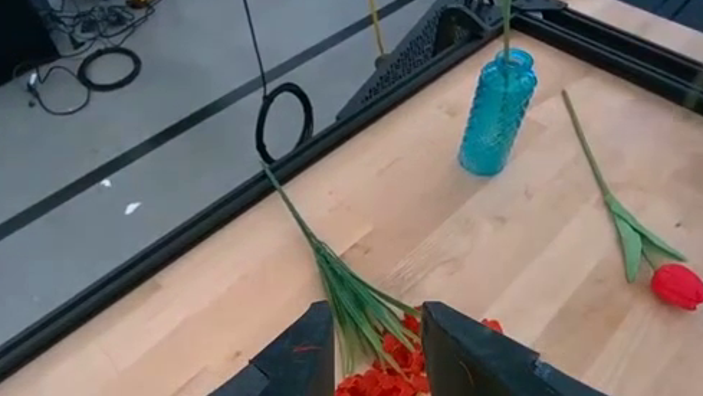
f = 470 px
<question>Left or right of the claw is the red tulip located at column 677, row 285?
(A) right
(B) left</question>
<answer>A</answer>
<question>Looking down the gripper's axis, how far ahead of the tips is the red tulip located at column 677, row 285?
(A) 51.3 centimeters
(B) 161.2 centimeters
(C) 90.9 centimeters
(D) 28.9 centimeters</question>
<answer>D</answer>
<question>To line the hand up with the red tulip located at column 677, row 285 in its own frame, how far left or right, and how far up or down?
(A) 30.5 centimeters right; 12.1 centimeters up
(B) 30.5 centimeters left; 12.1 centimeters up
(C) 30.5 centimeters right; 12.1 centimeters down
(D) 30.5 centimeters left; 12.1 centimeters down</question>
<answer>C</answer>
